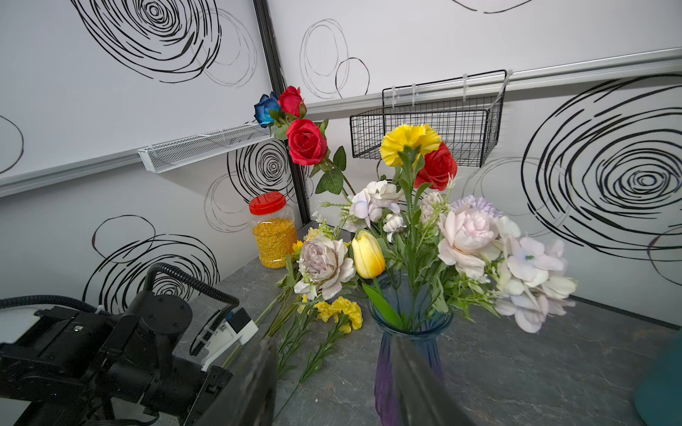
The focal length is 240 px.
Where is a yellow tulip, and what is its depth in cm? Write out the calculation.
Location: (368, 256)
Opposite edges: (354, 258), (381, 249)
Size in the image = sqrt((381 - 354)^2 + (258 - 249)^2) = 28 px
Actual size: about 2.9 cm
Depth = focal length * actual size / size in the image = 240 * 2.9 / 28 = 24.9 cm
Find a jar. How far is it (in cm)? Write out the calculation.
Location: (273, 225)
Opposite edges: (253, 234), (295, 226)
Size in the image = sqrt((295 - 253)^2 + (234 - 226)^2) = 43 px
Actual size: about 12.4 cm
Depth = focal length * actual size / size in the image = 240 * 12.4 / 43 = 69.2 cm
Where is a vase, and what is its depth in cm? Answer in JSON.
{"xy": [413, 306], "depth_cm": 27.8}
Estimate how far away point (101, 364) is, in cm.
24.4
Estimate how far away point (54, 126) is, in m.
0.489
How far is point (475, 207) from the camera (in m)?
0.266
